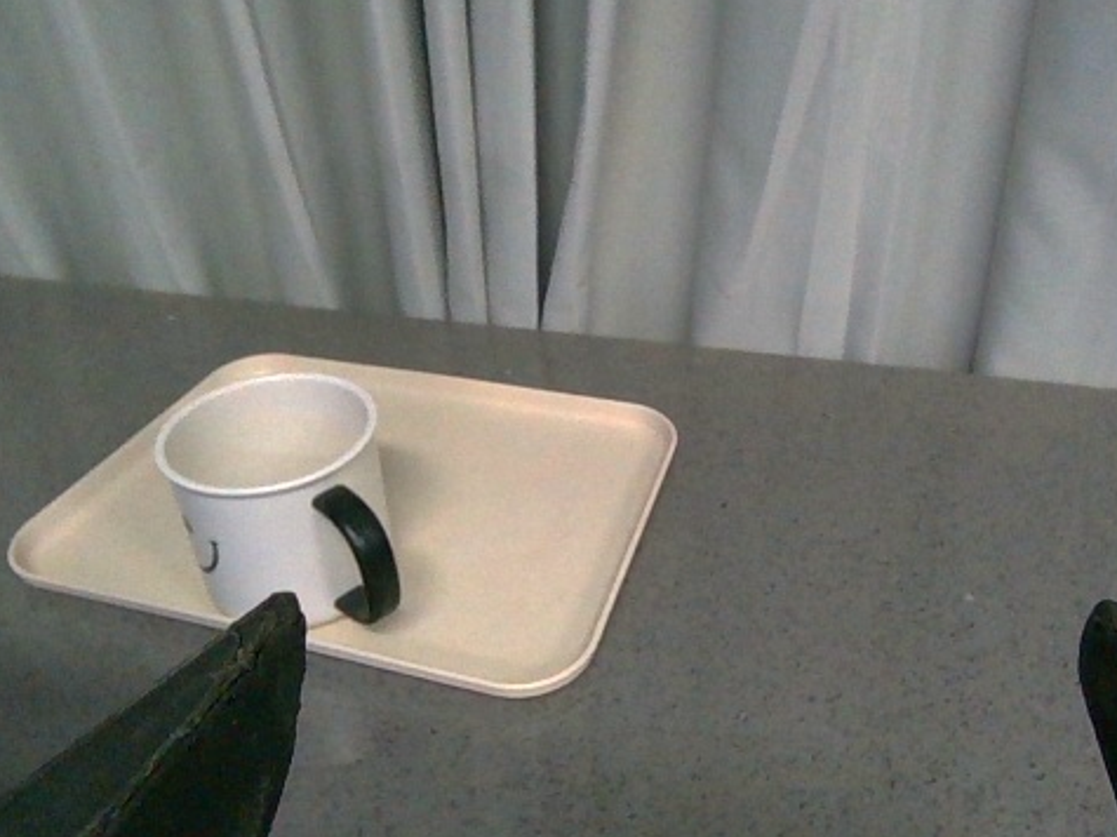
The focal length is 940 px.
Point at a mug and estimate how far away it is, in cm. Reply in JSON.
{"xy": [269, 461], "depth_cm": 45.8}
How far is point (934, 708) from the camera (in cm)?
38.7
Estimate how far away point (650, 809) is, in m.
0.350
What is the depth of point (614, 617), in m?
0.434
